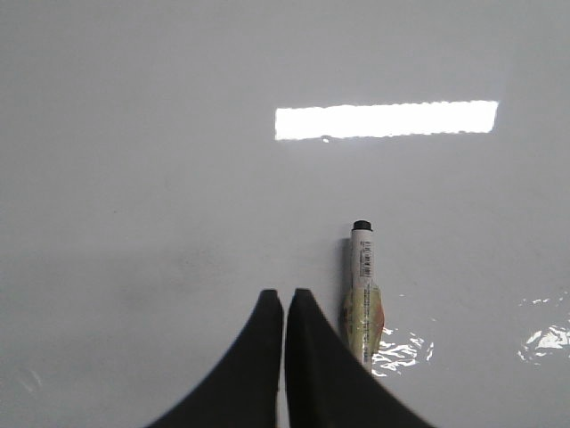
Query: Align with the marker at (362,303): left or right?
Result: Right.
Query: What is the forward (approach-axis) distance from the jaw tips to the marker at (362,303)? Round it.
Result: Still 0.16 meters.
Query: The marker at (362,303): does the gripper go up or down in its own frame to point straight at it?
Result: You'd move down.
